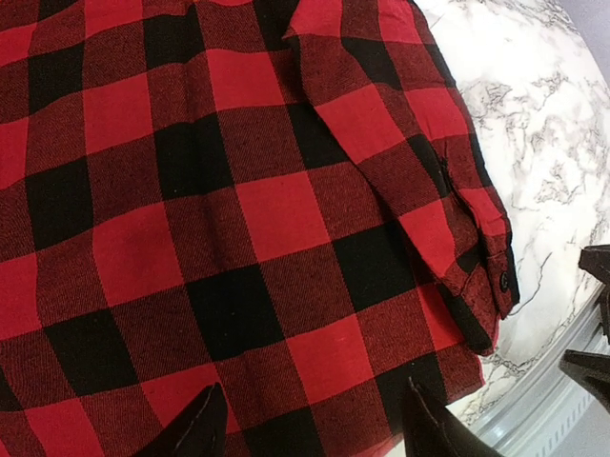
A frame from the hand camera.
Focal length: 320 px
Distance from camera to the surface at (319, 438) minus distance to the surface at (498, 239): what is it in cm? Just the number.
-2.3

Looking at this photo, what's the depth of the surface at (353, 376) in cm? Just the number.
15.9

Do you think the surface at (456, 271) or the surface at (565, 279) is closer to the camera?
surface at (456, 271)

